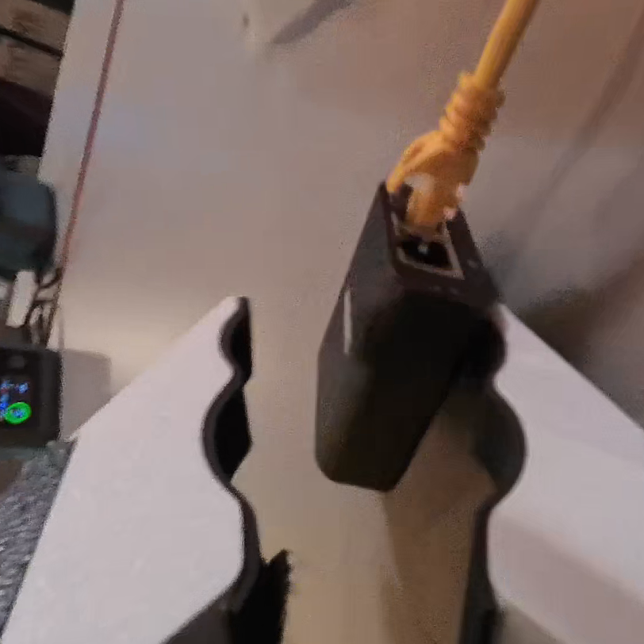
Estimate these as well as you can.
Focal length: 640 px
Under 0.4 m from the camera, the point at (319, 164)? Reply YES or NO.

YES

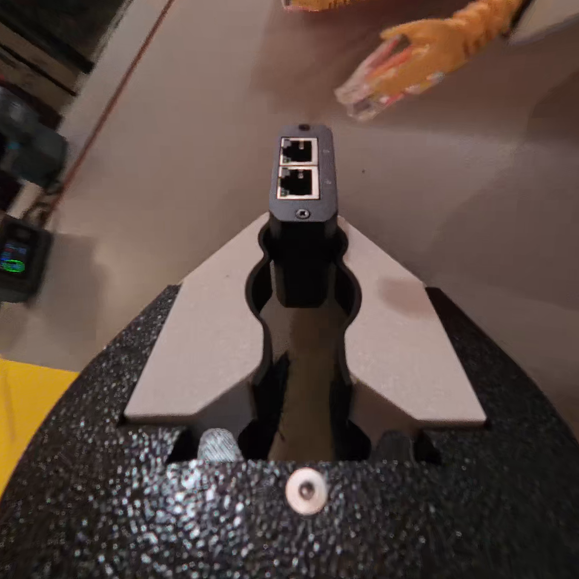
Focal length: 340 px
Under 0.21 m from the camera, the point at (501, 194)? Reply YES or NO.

YES

